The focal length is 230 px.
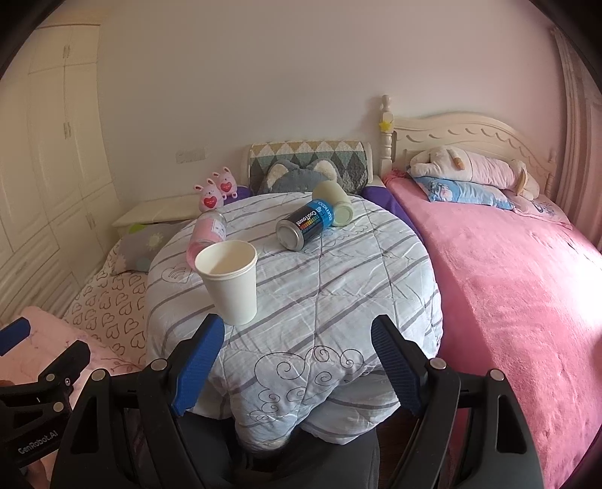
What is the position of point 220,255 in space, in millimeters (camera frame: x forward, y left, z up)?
(278, 94, 4)

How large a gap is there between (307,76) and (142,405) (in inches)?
60.10

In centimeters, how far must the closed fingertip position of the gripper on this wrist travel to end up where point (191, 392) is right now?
7.3

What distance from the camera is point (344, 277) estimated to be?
0.346 metres

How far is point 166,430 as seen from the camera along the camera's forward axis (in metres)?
0.044

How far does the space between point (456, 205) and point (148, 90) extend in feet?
7.092

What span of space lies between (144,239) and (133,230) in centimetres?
21.4

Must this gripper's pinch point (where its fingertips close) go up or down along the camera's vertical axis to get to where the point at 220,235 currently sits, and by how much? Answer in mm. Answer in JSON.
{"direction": "up", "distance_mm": 76}

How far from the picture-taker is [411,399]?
0.065 metres

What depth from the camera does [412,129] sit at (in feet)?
3.710

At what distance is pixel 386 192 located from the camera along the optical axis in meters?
1.053

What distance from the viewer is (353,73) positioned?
102.1 cm

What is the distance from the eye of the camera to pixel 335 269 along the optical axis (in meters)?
0.369

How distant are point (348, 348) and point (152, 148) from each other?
1914 mm

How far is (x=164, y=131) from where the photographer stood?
1.330 m

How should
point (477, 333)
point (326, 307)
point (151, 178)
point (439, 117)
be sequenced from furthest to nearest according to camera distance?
point (151, 178) → point (439, 117) → point (477, 333) → point (326, 307)

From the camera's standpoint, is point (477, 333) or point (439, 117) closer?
point (477, 333)

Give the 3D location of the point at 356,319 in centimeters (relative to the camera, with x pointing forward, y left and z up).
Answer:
(27.9, -7.6, -7.7)

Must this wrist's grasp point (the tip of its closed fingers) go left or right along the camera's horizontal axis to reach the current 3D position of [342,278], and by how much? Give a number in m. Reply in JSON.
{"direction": "right", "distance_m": 0.067}

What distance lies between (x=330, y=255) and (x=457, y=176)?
1.129 meters

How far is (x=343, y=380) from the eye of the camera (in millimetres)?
257

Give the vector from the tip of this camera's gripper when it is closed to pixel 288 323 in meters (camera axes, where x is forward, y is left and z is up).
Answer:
(0.156, 0.011, -0.046)

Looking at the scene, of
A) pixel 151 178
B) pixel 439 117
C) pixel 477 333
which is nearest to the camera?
pixel 477 333

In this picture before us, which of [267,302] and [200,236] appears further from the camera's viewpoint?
[200,236]

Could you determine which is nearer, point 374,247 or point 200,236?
point 200,236

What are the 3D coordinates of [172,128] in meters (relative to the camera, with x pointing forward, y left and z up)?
(1.314, 0.894, 0.942)

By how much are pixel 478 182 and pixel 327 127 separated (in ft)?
3.209
